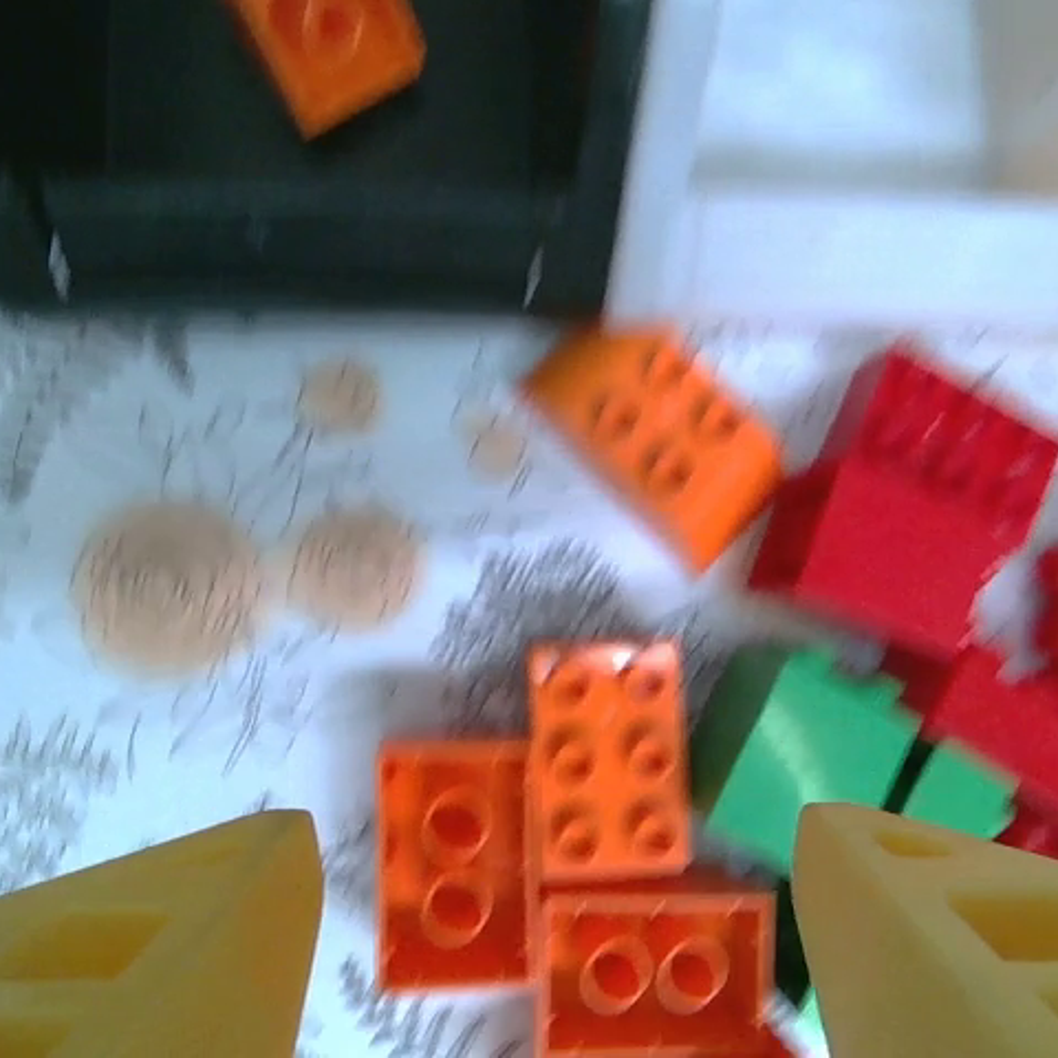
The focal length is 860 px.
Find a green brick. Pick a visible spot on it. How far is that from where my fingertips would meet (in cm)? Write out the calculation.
Where the fingertips would meet: pixel (557, 844), depth ≈ 9.4 cm
Green brick: pixel (794, 732), depth ≈ 17.3 cm
Ahead = object depth − fingertip depth = 17.3 − 9.4 = 7.9 cm
Right of the fingertips ≈ 4.9 cm
Down from the fingertips ≈ 0.6 cm
Distance = √(ahead² + right² + down²) = √(7.9² + 4.9² + 0.6²) = 9.3 cm
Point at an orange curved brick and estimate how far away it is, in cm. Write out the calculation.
Position in the image: (649, 417)
Edges: (574, 337), (750, 517)
Span in the image = √((750 − 574)² + (517 − 337)²) = 252 px
Physical span ≈ 5.7 cm
Depth = focal length × physical span / span in the image = 860 × 5.7 / 252 = 19.5 cm
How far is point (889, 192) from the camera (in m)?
0.22
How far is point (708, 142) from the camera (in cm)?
21.3
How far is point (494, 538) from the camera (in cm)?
20.1
